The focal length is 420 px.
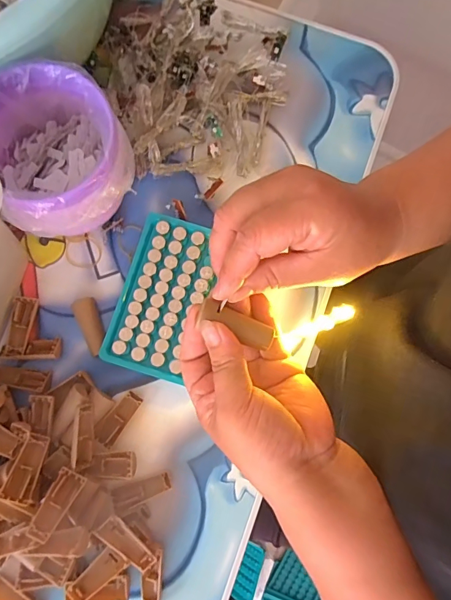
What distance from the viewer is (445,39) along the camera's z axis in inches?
26.51

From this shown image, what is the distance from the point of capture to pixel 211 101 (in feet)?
1.252

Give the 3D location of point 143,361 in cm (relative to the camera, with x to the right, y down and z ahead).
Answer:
(-6.9, 5.3, 34.2)

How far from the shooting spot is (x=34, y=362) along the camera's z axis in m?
0.352

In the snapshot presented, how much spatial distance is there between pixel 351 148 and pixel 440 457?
11.50 inches

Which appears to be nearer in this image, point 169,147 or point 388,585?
point 388,585

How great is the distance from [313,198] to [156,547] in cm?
28.4

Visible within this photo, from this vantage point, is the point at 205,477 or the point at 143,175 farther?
the point at 143,175

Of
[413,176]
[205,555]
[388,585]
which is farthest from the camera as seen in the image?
[205,555]

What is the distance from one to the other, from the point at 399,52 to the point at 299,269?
0.645m

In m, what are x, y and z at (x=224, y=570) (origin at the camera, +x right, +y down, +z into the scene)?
(-0.001, 0.224, 0.325)

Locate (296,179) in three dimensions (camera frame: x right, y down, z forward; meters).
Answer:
(0.038, -0.063, 0.232)

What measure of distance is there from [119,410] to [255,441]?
0.151m

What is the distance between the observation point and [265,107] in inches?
15.78

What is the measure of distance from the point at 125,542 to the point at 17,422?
0.125 m

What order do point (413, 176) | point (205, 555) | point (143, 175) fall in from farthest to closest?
point (143, 175)
point (205, 555)
point (413, 176)

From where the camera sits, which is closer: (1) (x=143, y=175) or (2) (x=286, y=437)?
(2) (x=286, y=437)

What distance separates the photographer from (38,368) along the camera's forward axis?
0.351 meters

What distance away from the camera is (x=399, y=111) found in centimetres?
77.0

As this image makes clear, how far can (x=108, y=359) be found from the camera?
340 mm

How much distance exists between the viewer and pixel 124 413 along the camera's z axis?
33.9 cm

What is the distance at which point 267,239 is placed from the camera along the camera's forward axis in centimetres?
22.6

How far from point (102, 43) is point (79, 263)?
0.208m
